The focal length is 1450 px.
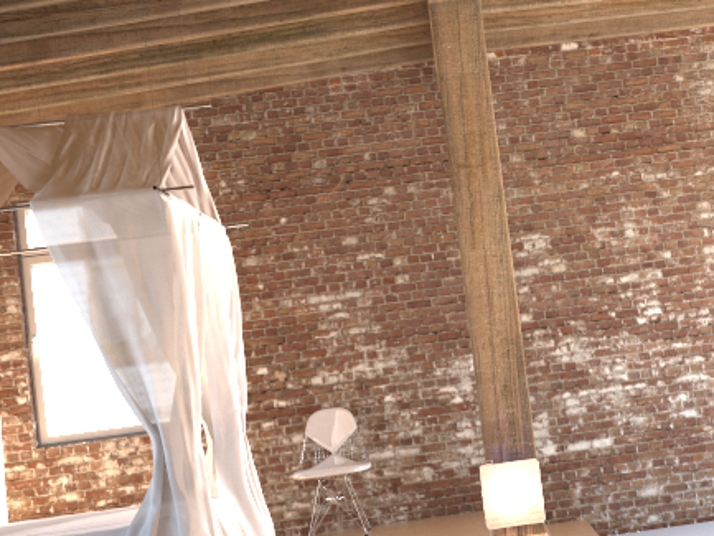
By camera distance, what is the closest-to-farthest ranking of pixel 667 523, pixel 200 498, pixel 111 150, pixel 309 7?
pixel 200 498, pixel 111 150, pixel 309 7, pixel 667 523

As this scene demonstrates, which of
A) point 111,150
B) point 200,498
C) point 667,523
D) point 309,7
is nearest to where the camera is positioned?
point 200,498

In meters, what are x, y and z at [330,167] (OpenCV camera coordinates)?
(-0.18, -0.74, 10.94)

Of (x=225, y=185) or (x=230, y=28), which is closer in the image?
(x=230, y=28)

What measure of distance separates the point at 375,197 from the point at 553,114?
1.46 metres

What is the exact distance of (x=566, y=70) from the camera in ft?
35.6

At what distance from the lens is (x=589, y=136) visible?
10816mm

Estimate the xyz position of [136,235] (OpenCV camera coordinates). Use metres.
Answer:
(-1.07, -0.16, 7.43)

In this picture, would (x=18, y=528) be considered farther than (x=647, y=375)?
No

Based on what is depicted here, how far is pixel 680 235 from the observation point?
35.1 ft

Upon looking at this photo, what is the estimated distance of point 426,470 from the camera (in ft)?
35.2

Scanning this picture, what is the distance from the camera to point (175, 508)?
7336mm

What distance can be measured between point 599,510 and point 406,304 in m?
2.09

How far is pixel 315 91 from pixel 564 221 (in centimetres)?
209

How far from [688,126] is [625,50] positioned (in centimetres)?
75

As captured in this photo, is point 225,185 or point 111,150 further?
point 225,185

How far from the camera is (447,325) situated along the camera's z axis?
35.4 feet

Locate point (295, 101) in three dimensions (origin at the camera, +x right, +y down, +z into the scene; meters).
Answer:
(-0.44, -1.23, 10.99)

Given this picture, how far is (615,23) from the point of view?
35.4ft

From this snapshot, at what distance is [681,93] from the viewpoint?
35.4 feet

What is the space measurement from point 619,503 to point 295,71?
4.00 metres

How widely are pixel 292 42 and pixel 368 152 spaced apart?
55.3 inches

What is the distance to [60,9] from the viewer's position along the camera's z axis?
8.70 m
